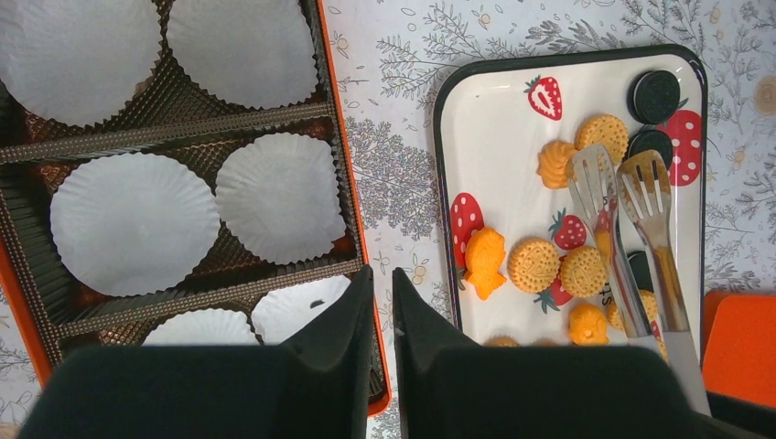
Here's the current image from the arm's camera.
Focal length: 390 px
**When a scanner sweeps this picture from top to bottom, does it reach the round golden cookie @ (534, 262) earlier than the orange swirl cookie @ (558, 150)?**
No

**Would packing the round golden cookie @ (534, 262) away shrink the tally of items right of the gripper in the camera's view?**
Yes

